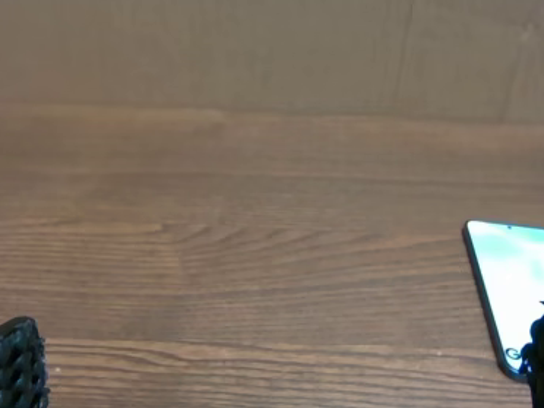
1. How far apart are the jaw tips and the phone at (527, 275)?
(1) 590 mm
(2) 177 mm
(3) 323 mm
(3) 323 mm
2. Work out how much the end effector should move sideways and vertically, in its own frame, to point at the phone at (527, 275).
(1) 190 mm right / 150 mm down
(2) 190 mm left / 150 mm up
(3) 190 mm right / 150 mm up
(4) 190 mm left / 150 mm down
(1) 190 mm right / 150 mm down
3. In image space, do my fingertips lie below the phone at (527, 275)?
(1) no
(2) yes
(2) yes
